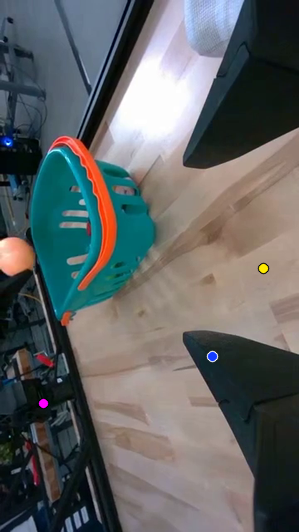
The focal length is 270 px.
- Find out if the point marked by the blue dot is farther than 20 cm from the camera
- nope
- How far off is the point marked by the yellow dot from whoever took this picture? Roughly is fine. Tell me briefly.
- I'd estimate 22 cm.
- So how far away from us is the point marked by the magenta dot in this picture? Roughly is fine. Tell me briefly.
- 61 cm, roughly.
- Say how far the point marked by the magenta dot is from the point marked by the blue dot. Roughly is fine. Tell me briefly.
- Around 65 cm, point to point.
